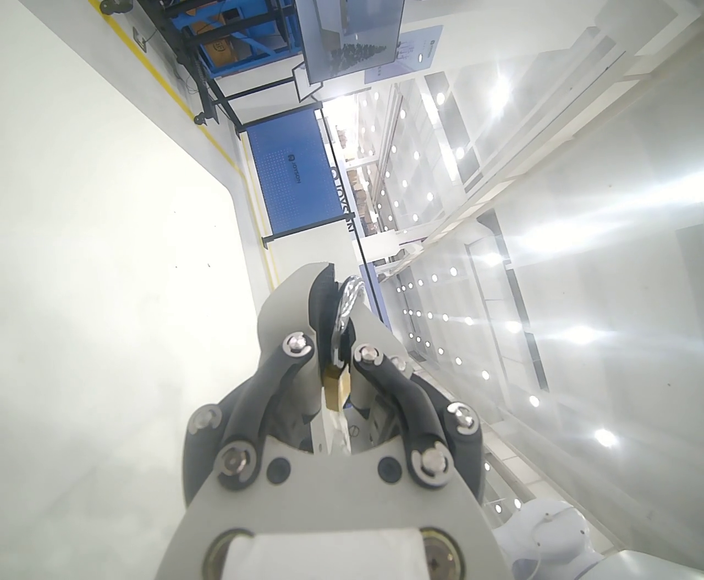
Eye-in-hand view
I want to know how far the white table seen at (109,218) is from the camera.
28.4 cm.
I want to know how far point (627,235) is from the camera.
232.5 cm.
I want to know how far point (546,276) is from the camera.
334.2 cm.
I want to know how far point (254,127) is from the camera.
328.2 cm.
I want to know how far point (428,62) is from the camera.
299.0 cm.
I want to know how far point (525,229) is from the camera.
350.6 cm.
